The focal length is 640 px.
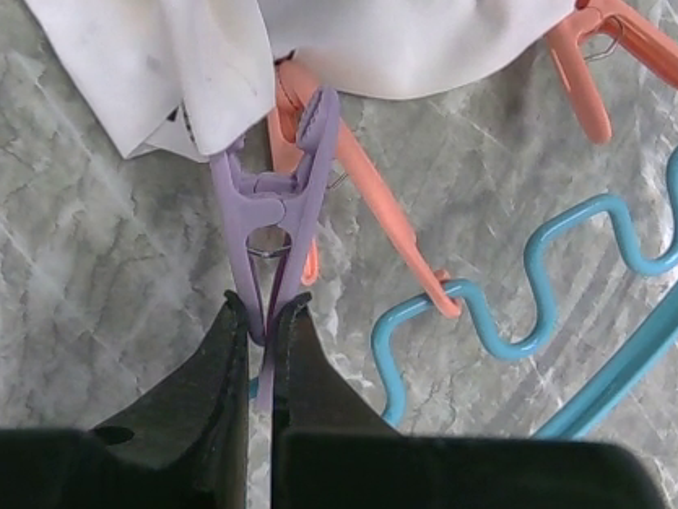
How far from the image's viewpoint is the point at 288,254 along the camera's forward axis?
134 millimetres

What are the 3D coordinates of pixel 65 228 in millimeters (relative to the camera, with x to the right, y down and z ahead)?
(-72, -7, 163)

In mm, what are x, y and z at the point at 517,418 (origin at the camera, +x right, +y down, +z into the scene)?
(66, 61, 246)

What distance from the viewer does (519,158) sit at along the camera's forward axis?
0.712 feet

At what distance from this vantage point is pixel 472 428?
0.24 meters

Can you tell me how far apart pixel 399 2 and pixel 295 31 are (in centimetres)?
3.4

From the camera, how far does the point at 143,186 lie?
16.8 centimetres

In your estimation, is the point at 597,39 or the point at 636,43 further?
the point at 597,39

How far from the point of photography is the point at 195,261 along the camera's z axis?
17.9cm

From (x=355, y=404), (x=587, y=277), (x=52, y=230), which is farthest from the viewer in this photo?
(x=587, y=277)

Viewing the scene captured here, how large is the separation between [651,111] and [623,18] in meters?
0.06

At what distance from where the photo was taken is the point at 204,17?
4.33 inches

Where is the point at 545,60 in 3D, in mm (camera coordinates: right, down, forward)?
(67, -63, 211)

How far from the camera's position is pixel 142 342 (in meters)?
0.18

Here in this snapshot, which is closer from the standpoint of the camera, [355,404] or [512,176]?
[355,404]

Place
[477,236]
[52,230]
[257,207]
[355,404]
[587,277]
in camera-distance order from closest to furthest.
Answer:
[355,404] → [257,207] → [52,230] → [477,236] → [587,277]

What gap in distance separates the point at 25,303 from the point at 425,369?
129mm

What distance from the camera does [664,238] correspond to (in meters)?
0.25

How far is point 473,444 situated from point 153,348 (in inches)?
6.25

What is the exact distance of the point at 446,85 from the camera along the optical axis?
0.19 metres

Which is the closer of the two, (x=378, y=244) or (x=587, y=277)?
(x=378, y=244)

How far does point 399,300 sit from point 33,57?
0.423ft

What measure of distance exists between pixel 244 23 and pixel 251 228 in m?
0.04
